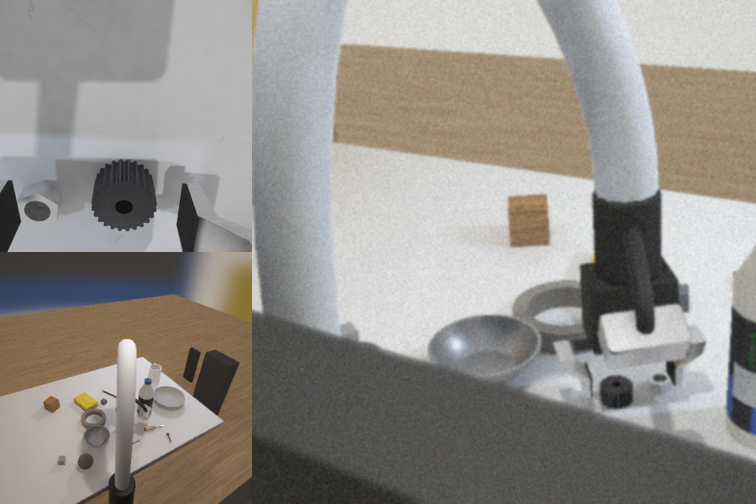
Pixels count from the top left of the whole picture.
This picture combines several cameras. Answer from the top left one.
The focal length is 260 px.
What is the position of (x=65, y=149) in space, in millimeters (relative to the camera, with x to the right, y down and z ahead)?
(-28, 11, 123)

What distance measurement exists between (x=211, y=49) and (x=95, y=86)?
0.048 meters

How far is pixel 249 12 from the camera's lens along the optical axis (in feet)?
0.324

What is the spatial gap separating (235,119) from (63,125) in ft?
0.249

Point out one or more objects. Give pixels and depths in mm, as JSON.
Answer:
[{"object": "gear", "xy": [124, 187], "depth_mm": 111}]

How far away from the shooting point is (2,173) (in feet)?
0.420

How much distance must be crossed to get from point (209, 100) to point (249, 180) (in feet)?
0.157

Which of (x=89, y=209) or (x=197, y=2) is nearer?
(x=197, y=2)

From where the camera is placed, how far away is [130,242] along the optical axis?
0.485ft

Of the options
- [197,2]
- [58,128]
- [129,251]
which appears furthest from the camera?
[129,251]

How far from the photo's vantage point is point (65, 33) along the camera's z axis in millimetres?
101

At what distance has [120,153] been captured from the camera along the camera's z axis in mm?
124

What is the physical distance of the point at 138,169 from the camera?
123 millimetres

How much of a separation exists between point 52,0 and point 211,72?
0.067 metres

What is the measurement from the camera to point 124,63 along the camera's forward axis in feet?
0.348

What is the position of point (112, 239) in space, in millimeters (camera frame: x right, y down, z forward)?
(-8, 64, 147)

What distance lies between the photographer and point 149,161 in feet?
0.411
